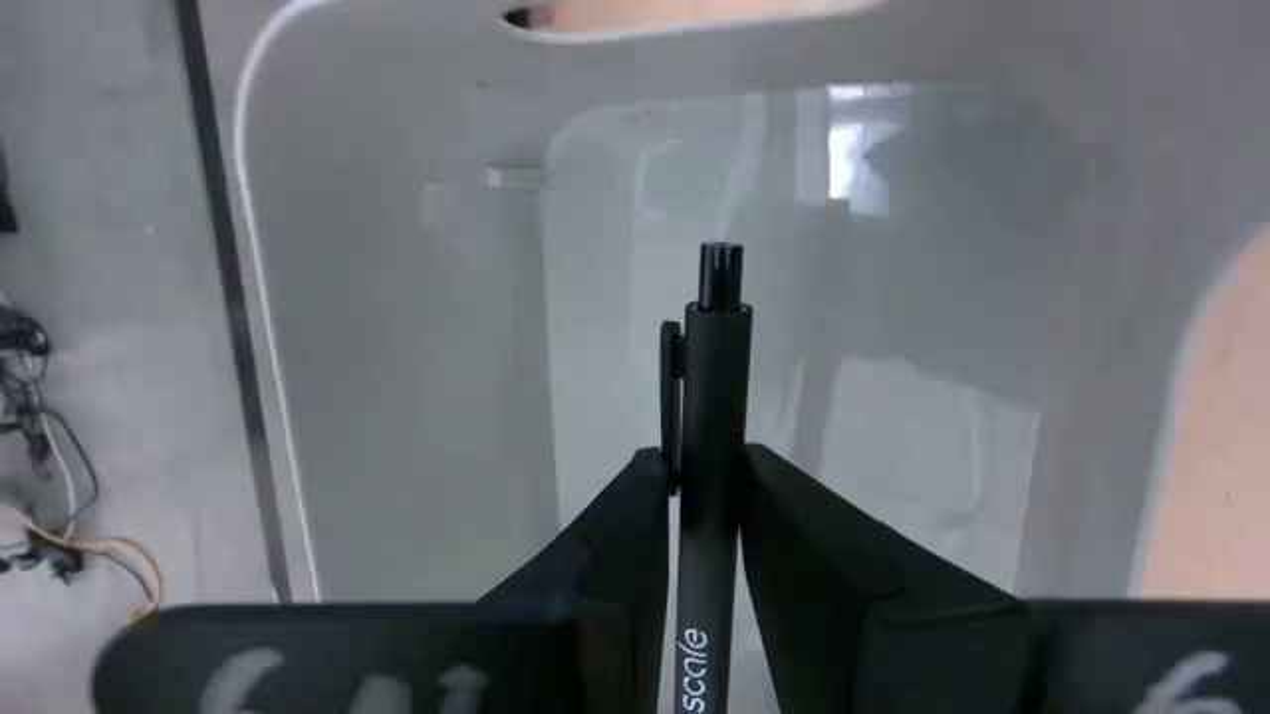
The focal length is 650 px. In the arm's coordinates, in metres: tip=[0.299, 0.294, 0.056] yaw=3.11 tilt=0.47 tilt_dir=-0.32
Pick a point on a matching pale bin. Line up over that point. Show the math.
Matching pale bin: at (399, 298)
Spot straight below the gripper: (700, 476)
Error right in the picture ≈ -0.070 m
Error up in the picture ≈ 0.027 m
Picture right, in the arm's axes = (cos(yaw), sin(yaw)) = (cos(3.11), sin(3.11)) = (-1.000, 0.032)
Picture up, in the arm's axes = (-sin(yaw), cos(yaw)) = (-0.032, -1.000)
Move = error right × picture right + error up × picture up = -0.070 × (-1.000, 0.032) + 0.027 × (-0.032, -1.000) = (0.069, -0.029) m
Goal = tip + move = (0.299, 0.294) + (0.069, -0.029) = (0.368, 0.265) m
Distance to move = √(0.069² + (-0.029)²) = 0.075 m
Already lined up (within 0.02 m)? 0.075 ≥ 0.02, so no
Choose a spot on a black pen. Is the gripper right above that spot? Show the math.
Black pen: at (705, 476)
Spot straight below the gripper: (700, 476)
Error right in the picture ≈ 0.004 m
Error up in the picture ≈ 0.003 m
Picture right, in the arm's axes = (cos(yaw), sin(yaw)) = (cos(3.11), sin(3.11)) = (-1.000, 0.032)
Picture up, in the arm's axes = (-sin(yaw), cos(yaw)) = (-0.032, -1.000)
Move = error right × picture right + error up × picture up = 0.004 × (-1.000, 0.032) + 0.003 × (-0.032, -1.000) = (-0.004, -0.003) m
Goal = tip + move = (0.299, 0.294) + (-0.004, -0.003) = (0.295, 0.291) m
Distance to move = √((-0.004)² + (-0.003)²) = 0.005 m
Lined up (within 0.02 m)? 0.005 < 0.02, so yes
